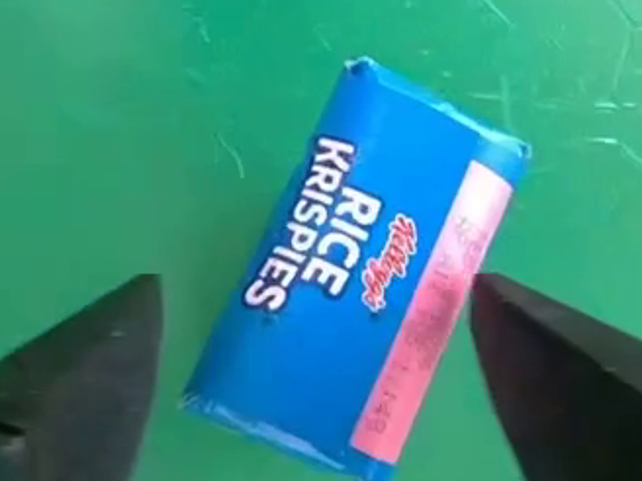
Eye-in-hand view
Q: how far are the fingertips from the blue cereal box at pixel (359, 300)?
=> Close to 4 mm.
